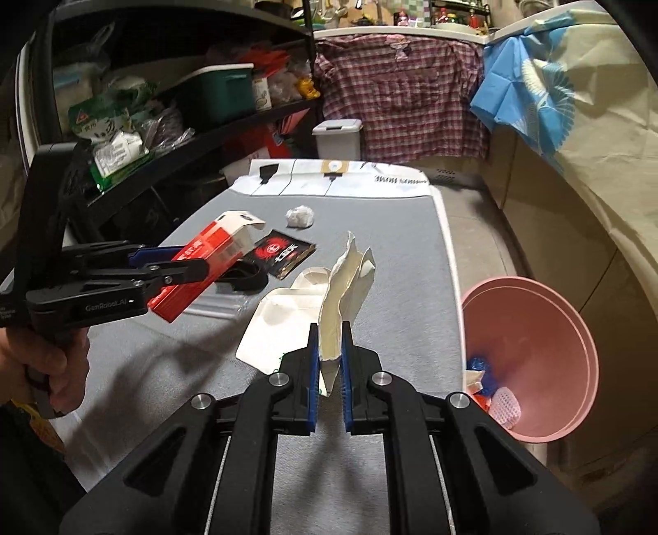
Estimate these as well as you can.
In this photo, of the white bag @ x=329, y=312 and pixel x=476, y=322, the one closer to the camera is the white bag @ x=329, y=312.
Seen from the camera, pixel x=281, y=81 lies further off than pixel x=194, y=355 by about 629 mm.
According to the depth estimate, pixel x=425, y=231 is 344 mm from the camera.
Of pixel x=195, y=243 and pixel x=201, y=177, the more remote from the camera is pixel x=201, y=177.
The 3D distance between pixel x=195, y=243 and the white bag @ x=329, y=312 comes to 143 mm.
